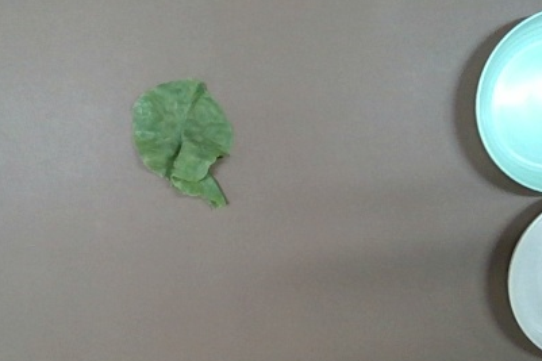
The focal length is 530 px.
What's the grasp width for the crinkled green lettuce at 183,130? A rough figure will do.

approximately 11 cm

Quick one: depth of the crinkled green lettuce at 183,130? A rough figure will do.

approximately 58 cm

